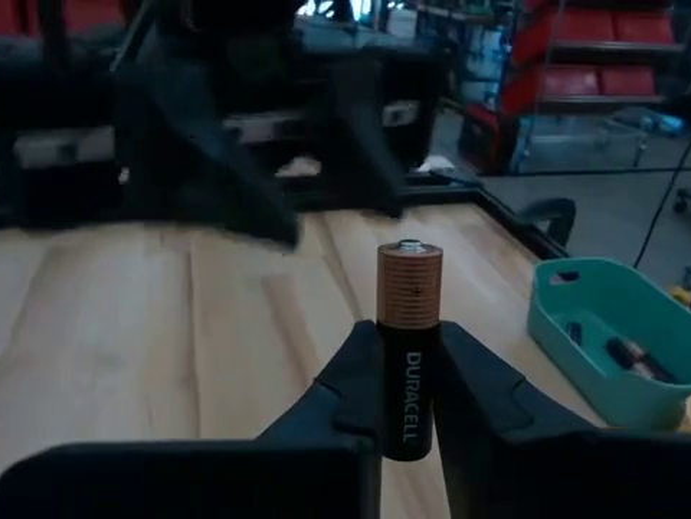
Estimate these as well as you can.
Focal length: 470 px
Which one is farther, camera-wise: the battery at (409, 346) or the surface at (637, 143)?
the surface at (637, 143)

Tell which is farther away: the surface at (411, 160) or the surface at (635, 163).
the surface at (635, 163)

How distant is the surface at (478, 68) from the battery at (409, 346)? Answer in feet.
12.9 ft

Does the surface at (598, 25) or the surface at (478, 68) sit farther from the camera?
the surface at (478, 68)

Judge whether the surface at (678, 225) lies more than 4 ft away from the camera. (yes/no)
yes

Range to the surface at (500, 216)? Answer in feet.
2.0 ft

